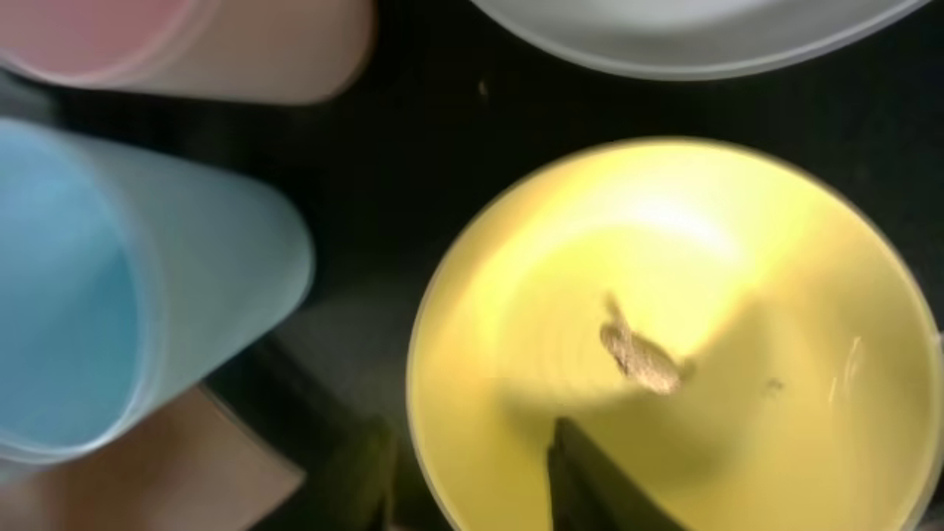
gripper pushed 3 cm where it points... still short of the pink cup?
yes
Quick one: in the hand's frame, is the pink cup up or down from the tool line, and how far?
Shift 7.0 cm up to line up.
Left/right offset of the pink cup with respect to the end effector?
That's 5.0 cm to the left.
